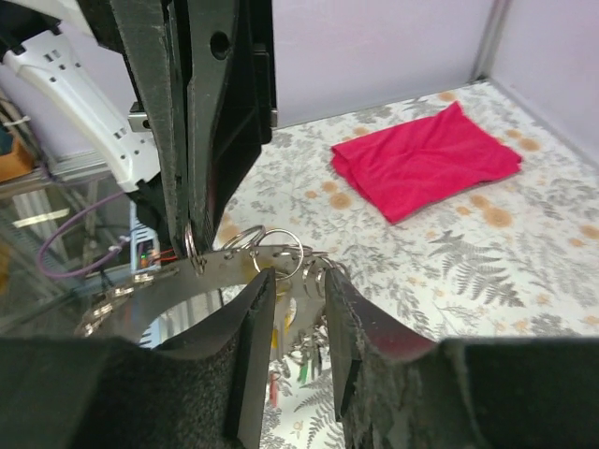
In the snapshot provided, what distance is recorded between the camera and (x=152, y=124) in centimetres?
13.9

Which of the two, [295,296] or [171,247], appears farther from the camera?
[171,247]

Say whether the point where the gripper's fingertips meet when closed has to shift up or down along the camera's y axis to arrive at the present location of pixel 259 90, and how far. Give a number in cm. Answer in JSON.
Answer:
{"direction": "up", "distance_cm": 8.6}

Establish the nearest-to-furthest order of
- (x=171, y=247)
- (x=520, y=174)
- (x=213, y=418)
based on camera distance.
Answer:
(x=213, y=418)
(x=171, y=247)
(x=520, y=174)

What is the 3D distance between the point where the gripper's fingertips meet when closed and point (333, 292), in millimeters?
31

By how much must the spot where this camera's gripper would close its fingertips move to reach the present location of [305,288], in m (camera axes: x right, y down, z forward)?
(0.002, 0.009, 0.022)

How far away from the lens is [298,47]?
746mm

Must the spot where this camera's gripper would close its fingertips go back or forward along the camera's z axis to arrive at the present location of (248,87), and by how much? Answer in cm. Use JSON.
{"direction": "forward", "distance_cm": 2.0}

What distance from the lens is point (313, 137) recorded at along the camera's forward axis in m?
0.767

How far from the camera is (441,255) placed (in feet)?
1.866

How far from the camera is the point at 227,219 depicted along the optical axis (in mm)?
640

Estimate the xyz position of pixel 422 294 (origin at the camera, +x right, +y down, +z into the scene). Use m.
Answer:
(0.173, 0.095, 0.529)

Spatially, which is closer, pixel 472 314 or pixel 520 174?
pixel 472 314

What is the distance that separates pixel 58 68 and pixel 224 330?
1.531 ft

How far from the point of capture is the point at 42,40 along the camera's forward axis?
0.402 meters

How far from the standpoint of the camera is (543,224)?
1.950ft

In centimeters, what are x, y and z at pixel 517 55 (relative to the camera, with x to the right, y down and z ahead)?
(47.7, -38.6, 80.6)

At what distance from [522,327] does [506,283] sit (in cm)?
6.8

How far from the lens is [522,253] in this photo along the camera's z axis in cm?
56.3

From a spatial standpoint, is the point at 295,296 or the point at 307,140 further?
the point at 307,140

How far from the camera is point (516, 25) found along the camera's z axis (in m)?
0.786

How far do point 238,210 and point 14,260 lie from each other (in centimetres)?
38.6

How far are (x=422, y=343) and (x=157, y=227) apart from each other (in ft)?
1.762

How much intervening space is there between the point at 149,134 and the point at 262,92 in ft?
1.197

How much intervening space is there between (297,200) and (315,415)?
1.162ft

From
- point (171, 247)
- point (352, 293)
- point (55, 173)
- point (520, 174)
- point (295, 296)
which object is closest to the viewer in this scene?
point (352, 293)

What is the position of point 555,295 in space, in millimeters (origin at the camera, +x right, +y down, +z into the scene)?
(360, 95, 516)
